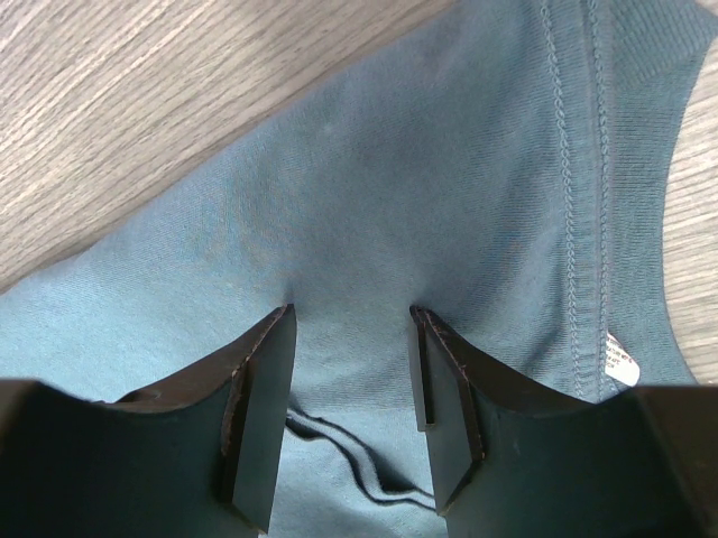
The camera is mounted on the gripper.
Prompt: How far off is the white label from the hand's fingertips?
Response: 0.087 meters

